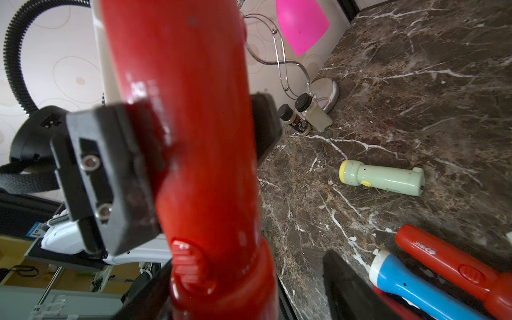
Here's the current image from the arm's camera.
I need to center on the pale green flashlight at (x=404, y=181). Shift left or right?
Answer:
right
What's the forward offset of the pale green flashlight from the fingertips along the tool axis, in millimeters?
Answer:
171
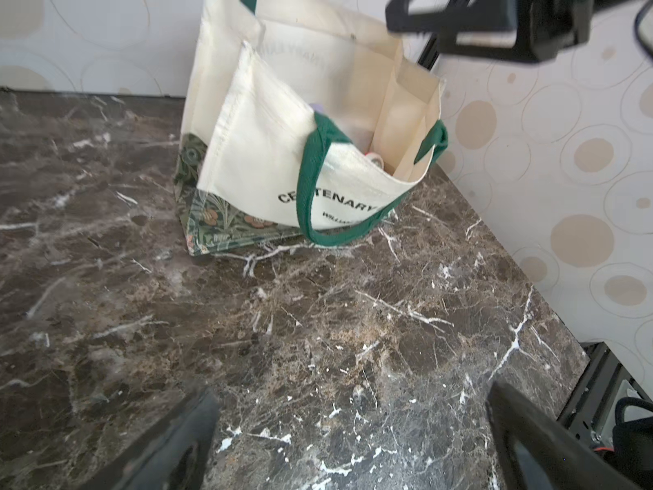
I need to center on the green handle at (x=326, y=135). Shift left or right?
Answer:
left
What's the forward offset of the bag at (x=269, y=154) from the fingertips along the tool axis, in millimeters?
Answer:
183
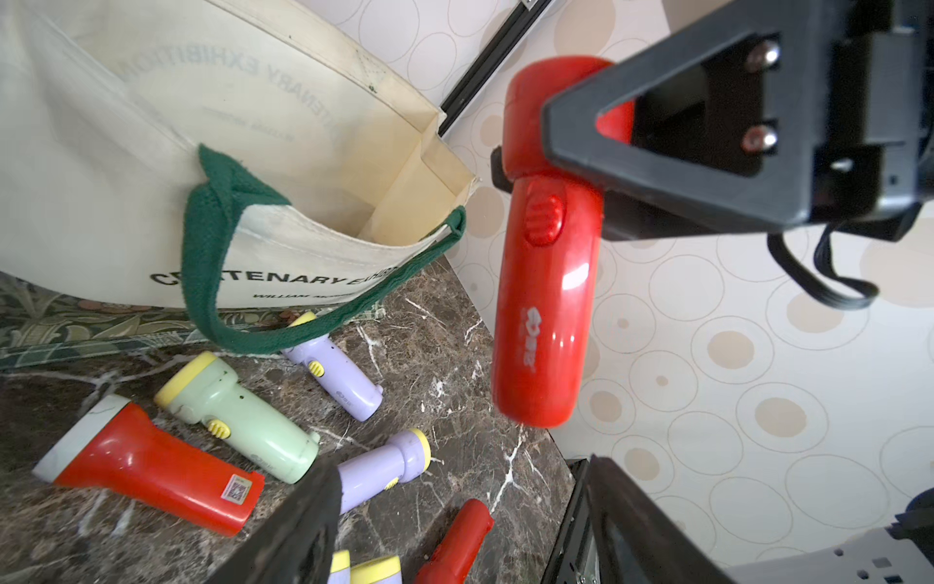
I need to center on the lilac flashlight at (x=335, y=372). Shift left or right?
Answer:
left
What's the forward offset of the lilac flashlight at (x=335, y=372) from the fingertips along the tool axis, in millimeters?
Answer:
200
